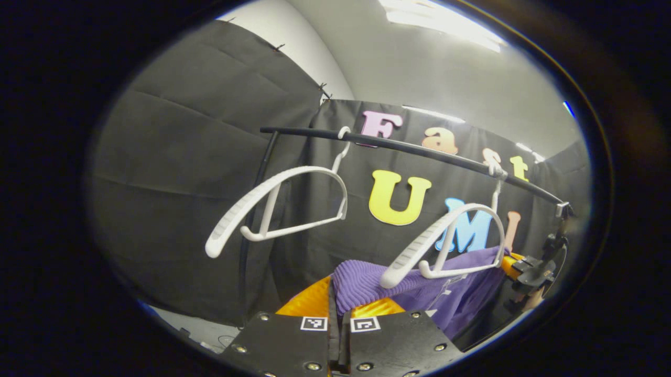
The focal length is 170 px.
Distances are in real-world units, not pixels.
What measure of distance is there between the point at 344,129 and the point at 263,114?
0.781 m

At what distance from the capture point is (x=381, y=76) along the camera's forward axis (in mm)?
2112

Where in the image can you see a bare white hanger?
(278, 204)

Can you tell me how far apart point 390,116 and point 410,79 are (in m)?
1.866

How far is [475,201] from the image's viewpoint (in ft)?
2.287

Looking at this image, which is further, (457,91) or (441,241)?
(457,91)

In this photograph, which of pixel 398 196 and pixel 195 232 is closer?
pixel 195 232

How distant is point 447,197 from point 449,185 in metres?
0.091

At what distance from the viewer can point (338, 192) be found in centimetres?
94.6

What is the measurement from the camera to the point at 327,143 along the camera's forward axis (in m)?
1.088

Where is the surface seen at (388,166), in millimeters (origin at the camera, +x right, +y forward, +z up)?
(318, 960, 170)

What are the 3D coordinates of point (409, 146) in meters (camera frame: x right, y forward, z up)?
(0.117, 0.241, 0.081)

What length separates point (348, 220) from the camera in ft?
2.841

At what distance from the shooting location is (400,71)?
1.800 metres

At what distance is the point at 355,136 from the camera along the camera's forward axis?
0.266m

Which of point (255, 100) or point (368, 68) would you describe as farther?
point (368, 68)

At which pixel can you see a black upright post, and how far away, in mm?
(251, 215), 351 mm

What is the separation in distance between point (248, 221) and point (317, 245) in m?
0.565

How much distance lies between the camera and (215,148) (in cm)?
58.6

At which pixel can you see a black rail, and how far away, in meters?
(419, 151), 0.234 meters

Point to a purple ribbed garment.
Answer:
(374, 283)
